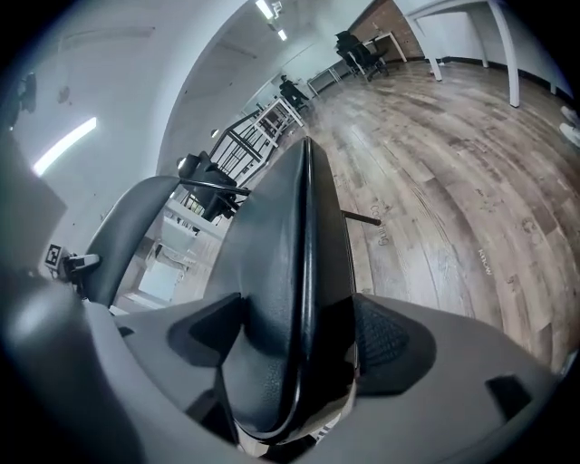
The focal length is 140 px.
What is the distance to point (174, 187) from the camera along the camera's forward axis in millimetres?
602

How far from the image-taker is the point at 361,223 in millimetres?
603

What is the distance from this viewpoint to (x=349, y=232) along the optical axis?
0.624 m

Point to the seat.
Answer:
(281,272)
